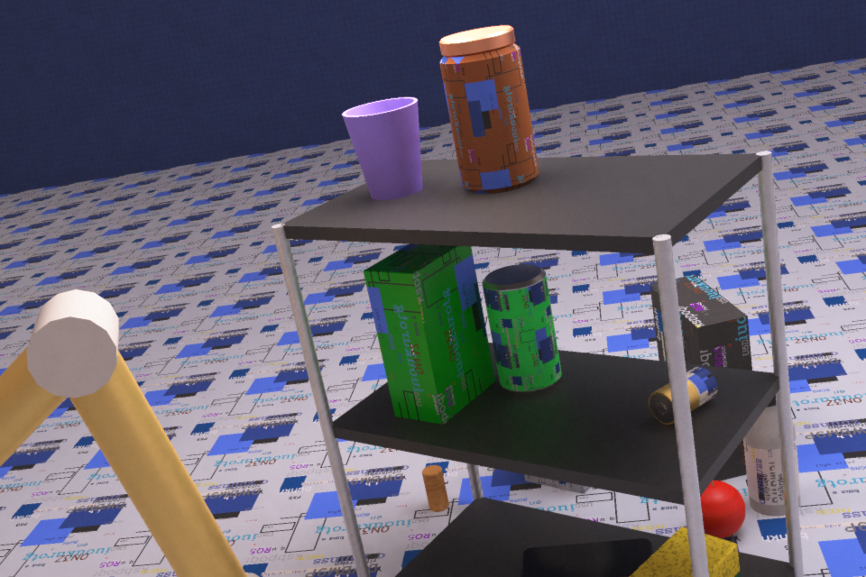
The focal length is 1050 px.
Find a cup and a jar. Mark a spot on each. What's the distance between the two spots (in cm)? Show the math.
Cup: pixel (387, 146), depth ≈ 101.4 cm
Jar: pixel (489, 110), depth ≈ 95.5 cm
Gap across the image ≈ 9.9 cm
Depth gap = 101.4 − 95.5 = 5.9 cm
Distance = √(gap across the image² + depth gap²) = √(9.9² + 5.9²) = 11.5 cm
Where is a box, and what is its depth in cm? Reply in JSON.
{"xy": [430, 330], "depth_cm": 102.6}
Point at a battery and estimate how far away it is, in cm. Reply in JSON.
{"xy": [697, 392], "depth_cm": 97.1}
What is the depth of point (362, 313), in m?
2.087
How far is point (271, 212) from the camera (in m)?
3.007
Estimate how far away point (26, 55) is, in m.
3.863
